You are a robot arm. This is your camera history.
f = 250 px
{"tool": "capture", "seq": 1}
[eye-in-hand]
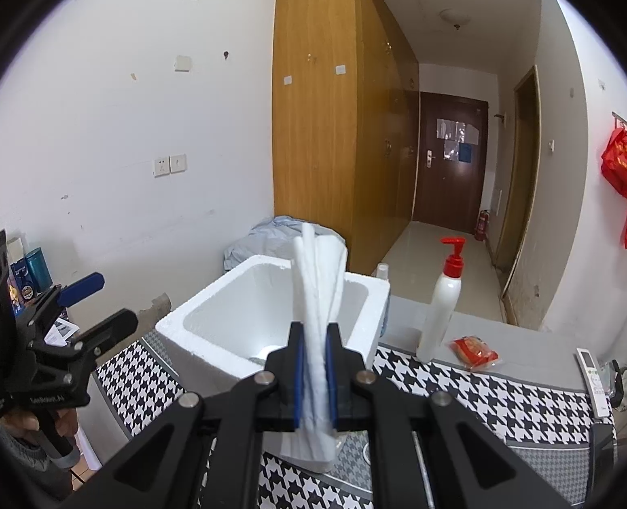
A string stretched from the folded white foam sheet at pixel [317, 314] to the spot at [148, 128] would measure 1163 millimetres.
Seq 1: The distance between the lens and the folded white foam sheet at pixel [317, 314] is 108 millimetres.
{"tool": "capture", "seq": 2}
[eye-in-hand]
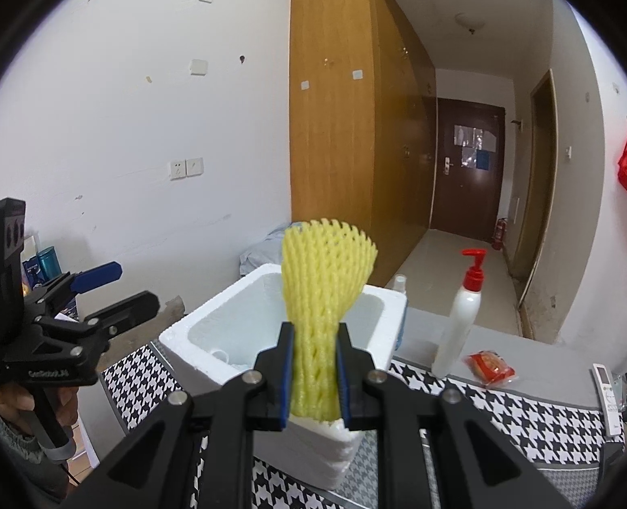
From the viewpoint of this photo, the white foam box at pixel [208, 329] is 212 millimetres away.
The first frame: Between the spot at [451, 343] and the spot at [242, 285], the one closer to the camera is the spot at [242, 285].
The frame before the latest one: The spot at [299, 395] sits 68 millimetres from the camera.
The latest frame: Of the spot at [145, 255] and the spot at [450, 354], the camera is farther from the spot at [145, 255].
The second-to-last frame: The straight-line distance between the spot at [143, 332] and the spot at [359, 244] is 1418 millimetres.
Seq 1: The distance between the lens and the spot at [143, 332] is 988 millimetres.
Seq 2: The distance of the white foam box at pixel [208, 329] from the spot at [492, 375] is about 393 millimetres.
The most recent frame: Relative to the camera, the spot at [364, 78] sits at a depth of 1100 millimetres.
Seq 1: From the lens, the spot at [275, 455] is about 212 millimetres away.
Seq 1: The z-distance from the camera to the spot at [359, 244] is 1654 millimetres.
